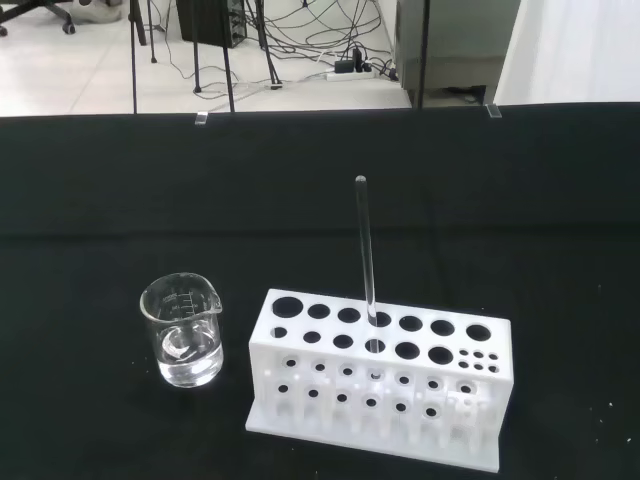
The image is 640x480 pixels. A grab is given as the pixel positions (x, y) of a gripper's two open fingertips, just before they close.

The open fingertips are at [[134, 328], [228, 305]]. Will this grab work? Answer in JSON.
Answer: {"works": true}

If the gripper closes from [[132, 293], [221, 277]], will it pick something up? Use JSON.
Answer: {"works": false, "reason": "slips"}

